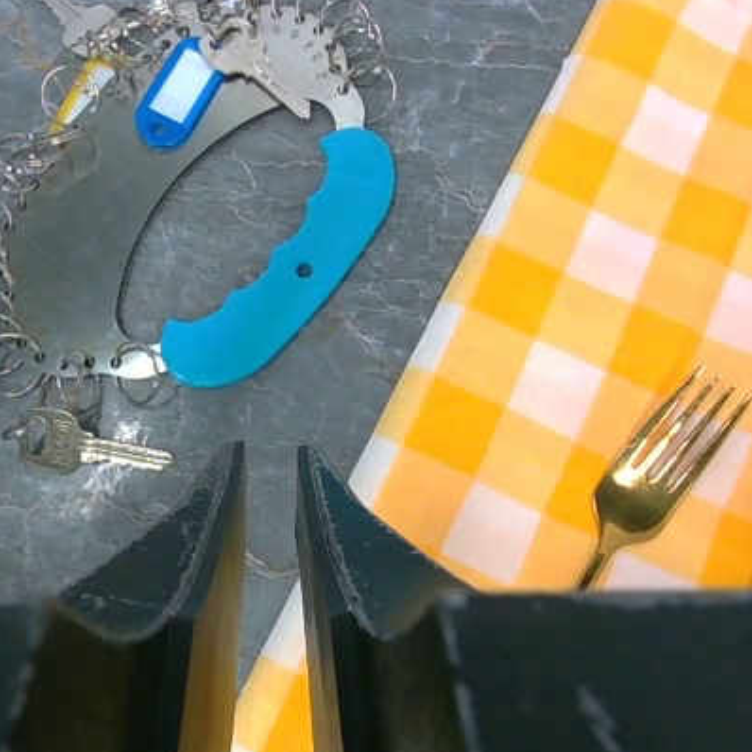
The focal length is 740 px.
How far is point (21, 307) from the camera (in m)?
0.27
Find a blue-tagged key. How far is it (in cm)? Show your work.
Pixel: (180, 93)
Edge pixels: (147, 146), (203, 59)
Size in the image = √((203 − 147)² + (146 − 59)²) = 103 px
Physical size ≈ 4.2 cm
Distance = focal length × physical size / size in the image = 740 × 4.2 / 103 = 30.2 cm
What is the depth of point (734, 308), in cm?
24.6
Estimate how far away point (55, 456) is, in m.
0.26
